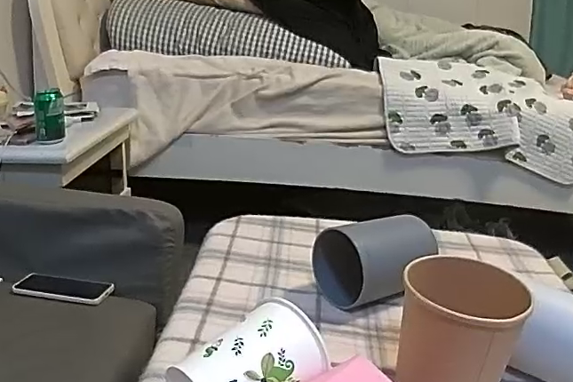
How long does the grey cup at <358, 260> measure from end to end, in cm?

About 11.5cm.

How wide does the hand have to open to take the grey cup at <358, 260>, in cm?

My estimate is 6.7cm.

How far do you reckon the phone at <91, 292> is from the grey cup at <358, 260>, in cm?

About 52.7cm, straight-line.

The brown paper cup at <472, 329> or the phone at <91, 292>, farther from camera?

The phone is farther.

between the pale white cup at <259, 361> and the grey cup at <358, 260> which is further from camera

It would be the grey cup.

